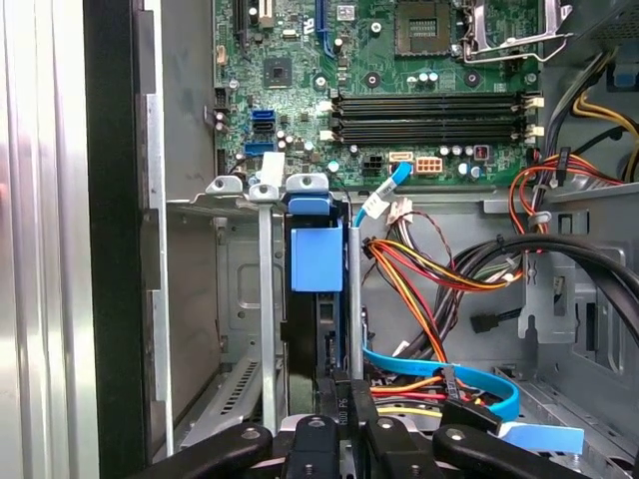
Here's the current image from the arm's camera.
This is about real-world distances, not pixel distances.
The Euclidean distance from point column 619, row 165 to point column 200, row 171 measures 32.5 centimetres.
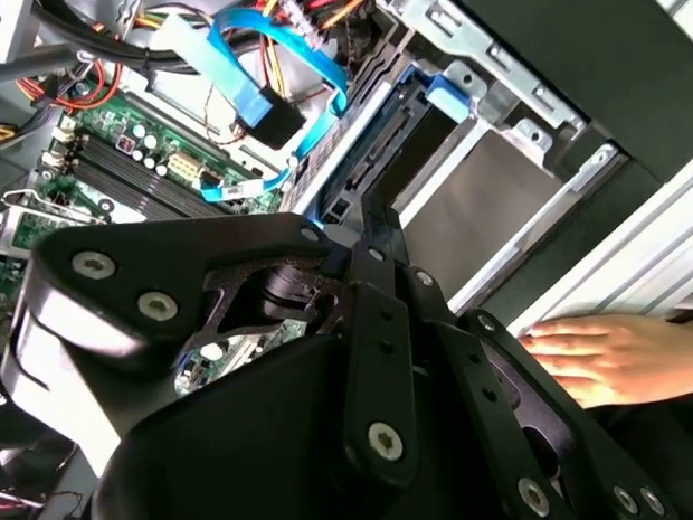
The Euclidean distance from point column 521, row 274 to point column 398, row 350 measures 11.7 centimetres.
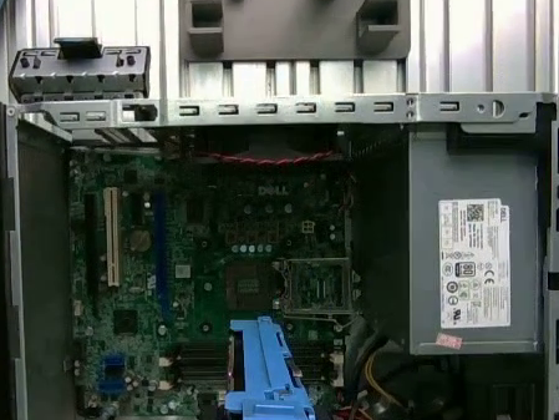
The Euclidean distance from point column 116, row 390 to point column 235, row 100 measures 28.9 centimetres.
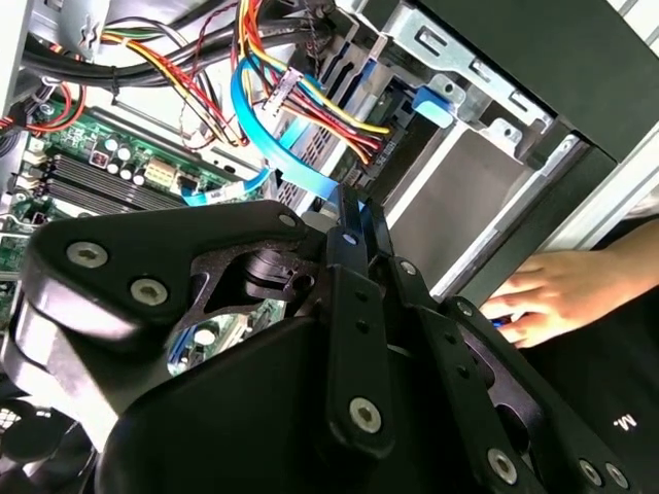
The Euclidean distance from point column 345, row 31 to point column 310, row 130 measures 7.5 centimetres.
